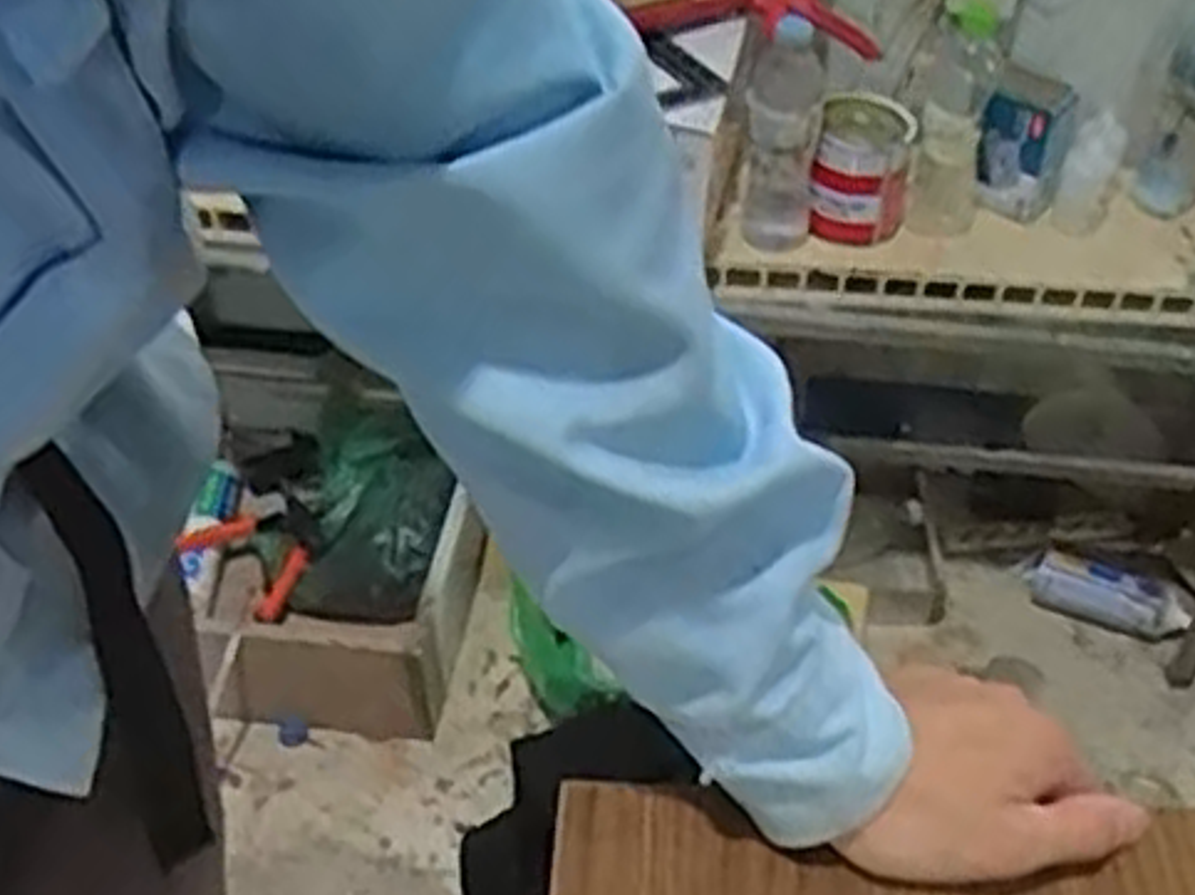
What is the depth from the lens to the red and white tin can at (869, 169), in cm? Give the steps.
Opposite edges: (872, 93), (848, 246)
Actual size parallel to the image plane ≈ 14.7 cm
Size in pixels = √((872 − 848)² + (246 − 93)²) = 155 px
Focal length ≈ 1390 px
Distance from the camera = focal length × actual size ÷ size in pixels = 1390 × 14.7 ÷ 155 = 131.8 cm
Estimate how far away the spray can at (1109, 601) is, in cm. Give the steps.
Opposite edges: (1029, 573), (1191, 622)
Actual size parallel to the image plane ≈ 20.9 cm
Size in pixels = √((1191 − 1029)² + (622 − 573)²) = 169 px
Distance from the camera = focal length × actual size ÷ size in pixels = 1390 × 20.9 ÷ 169 = 171.9 cm
